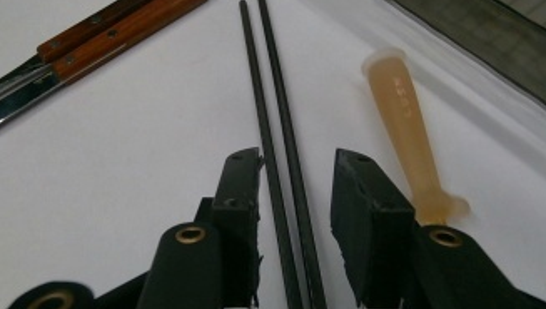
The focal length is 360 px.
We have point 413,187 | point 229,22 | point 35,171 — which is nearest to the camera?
point 413,187

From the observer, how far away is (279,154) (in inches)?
6.54

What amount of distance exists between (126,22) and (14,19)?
0.09 m

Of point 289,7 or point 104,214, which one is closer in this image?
point 104,214

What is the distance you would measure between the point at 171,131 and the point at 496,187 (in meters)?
0.15

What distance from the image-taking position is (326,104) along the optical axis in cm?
17.7

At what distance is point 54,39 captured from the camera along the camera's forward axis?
7.78 inches

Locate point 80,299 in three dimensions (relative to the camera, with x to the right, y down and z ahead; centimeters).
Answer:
(-3.0, 2.3, 5.6)

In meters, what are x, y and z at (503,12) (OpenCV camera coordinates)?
(0.098, -0.060, 0.156)

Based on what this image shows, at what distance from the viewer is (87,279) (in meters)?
0.14

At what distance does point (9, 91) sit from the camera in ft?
0.62

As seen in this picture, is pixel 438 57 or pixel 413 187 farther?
pixel 438 57

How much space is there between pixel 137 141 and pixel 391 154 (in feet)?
0.39

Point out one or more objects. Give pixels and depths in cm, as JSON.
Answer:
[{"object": "chopsticks", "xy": [281, 101], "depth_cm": 17.7}, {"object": "small plastic handle", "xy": [408, 129], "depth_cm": 15.7}]

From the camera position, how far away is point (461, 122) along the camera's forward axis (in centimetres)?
16.7

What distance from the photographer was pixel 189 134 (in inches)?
6.87

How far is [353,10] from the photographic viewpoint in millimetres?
204
